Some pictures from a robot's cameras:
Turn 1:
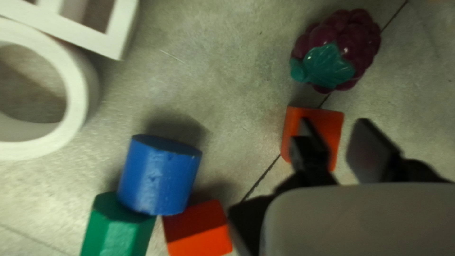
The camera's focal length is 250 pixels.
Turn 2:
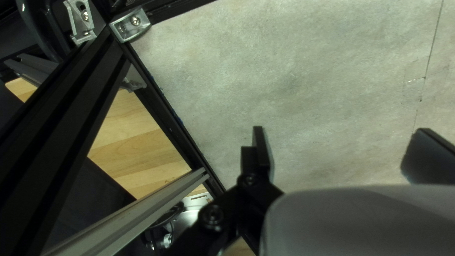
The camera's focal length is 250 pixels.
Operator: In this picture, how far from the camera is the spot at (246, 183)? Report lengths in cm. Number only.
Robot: 10.6
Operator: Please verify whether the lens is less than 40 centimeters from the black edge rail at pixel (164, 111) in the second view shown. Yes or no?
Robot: yes
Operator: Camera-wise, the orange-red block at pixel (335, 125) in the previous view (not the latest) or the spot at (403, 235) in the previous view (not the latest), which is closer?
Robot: spot at (403, 235) in the previous view (not the latest)
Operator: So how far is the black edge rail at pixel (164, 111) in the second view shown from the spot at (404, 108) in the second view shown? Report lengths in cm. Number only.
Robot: 31.9
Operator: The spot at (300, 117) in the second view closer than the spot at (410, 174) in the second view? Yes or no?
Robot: no
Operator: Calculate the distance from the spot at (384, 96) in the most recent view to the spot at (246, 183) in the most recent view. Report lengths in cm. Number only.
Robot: 30.3
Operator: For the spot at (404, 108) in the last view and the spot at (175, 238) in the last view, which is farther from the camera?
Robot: spot at (175, 238) in the last view
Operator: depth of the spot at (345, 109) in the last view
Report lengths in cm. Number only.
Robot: 34.0
